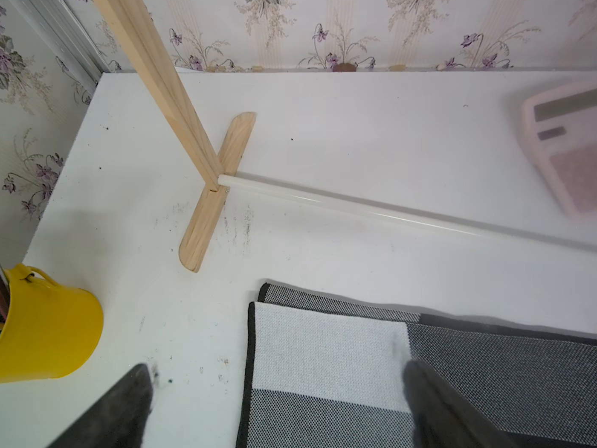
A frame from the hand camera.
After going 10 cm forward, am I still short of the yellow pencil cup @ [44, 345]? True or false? True.
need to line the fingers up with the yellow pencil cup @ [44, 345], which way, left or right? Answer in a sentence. The side of the gripper that the yellow pencil cup @ [44, 345] is on is the left.
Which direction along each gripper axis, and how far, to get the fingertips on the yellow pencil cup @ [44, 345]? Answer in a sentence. The TCP reaches the yellow pencil cup @ [44, 345] after a tool-frame translation of 21.8 cm left, 13.5 cm down and 12.4 cm forward.
